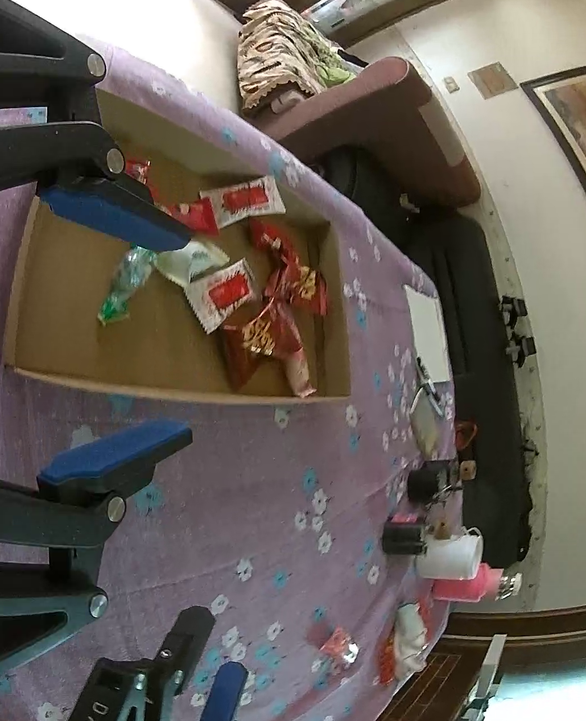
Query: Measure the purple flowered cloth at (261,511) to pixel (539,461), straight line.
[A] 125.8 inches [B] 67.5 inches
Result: B
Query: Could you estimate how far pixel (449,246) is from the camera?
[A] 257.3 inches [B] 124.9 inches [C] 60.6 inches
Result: C
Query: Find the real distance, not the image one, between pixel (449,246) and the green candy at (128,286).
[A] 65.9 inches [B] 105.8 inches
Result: A
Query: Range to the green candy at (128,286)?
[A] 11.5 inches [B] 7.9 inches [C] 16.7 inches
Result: B
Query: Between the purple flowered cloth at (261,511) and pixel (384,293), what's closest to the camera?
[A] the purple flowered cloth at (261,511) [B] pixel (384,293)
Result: A
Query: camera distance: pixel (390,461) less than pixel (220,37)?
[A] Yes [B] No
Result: A
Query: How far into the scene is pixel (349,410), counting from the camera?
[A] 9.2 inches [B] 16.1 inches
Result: B
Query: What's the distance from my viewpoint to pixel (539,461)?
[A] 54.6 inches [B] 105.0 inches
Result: A
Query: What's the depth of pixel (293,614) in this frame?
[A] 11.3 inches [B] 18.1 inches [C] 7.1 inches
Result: A
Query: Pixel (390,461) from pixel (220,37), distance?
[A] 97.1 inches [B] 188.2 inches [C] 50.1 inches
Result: A
